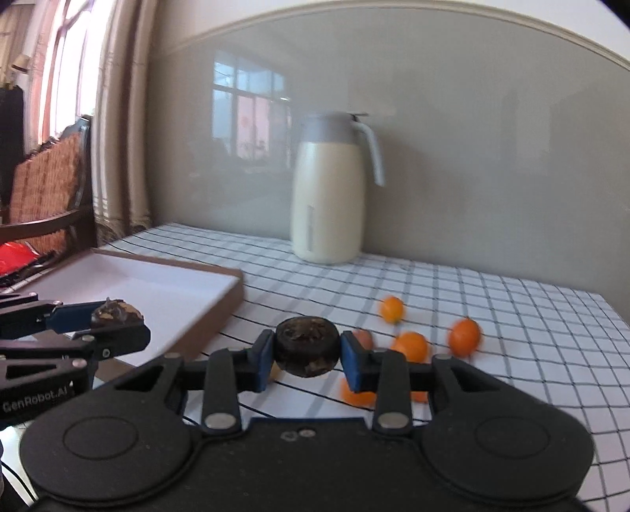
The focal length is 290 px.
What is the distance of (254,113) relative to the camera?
60.9 centimetres

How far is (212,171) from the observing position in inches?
27.69

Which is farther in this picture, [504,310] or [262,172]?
[262,172]

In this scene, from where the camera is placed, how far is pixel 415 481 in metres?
0.04

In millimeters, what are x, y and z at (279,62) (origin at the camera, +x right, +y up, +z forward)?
(-68, 470, 544)

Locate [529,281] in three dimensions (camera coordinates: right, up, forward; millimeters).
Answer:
(452, -23, 479)

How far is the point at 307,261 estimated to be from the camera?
0.54 meters

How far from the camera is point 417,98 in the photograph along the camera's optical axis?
1.544 feet

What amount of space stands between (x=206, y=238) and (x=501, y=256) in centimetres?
65.0

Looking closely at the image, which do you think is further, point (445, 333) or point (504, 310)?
point (504, 310)

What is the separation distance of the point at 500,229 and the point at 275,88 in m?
0.57

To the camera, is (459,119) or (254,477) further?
(459,119)

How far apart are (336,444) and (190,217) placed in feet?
2.71

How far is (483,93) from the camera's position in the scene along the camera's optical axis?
413 mm

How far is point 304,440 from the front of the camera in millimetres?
52

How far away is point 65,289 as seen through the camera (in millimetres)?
378

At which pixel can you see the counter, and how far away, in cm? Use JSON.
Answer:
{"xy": [512, 315], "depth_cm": 36.8}

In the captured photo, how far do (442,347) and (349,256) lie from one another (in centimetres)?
26.8
